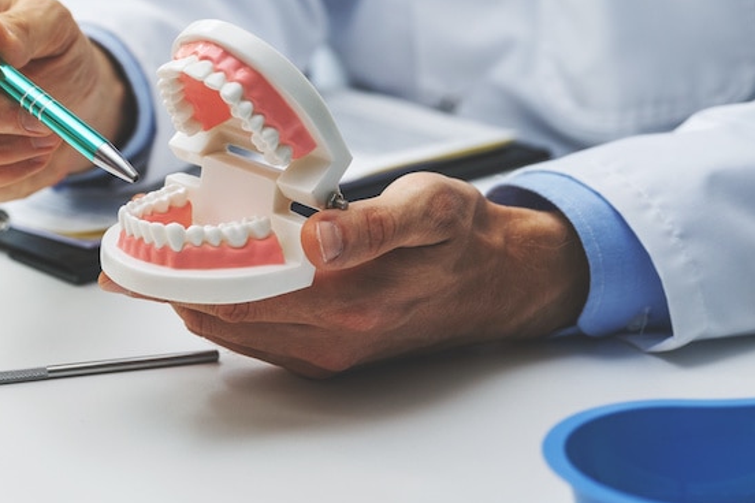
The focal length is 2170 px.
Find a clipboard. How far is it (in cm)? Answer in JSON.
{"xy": [88, 256], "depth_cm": 88.1}
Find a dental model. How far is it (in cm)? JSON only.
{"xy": [235, 175], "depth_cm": 73.3}
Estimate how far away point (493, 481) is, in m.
0.695
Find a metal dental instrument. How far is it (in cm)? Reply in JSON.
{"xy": [34, 375], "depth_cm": 76.7}
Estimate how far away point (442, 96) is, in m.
1.121
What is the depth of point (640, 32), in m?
1.004
